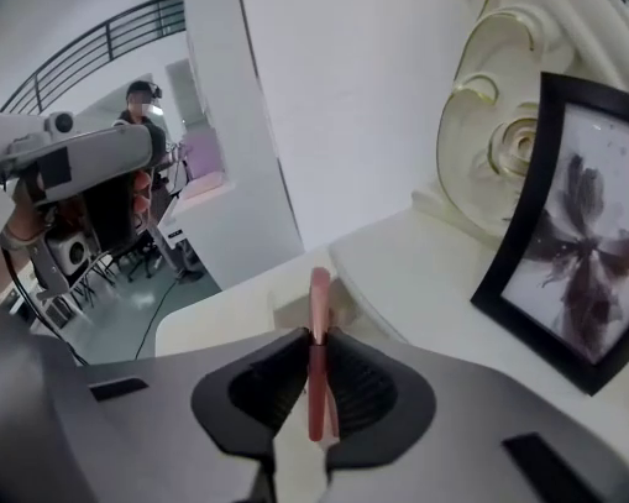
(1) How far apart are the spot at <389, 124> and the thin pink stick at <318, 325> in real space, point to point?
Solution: about 291 millimeters
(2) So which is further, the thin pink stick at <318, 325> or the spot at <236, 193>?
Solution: the spot at <236, 193>
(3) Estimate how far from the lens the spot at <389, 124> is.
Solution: about 235 millimeters
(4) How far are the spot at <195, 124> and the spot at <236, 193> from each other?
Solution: about 2438 millimeters
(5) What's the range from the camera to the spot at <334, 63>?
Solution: about 260 millimeters
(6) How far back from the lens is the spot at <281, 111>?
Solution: about 614 millimeters
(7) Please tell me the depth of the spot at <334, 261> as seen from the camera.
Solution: about 184 millimeters
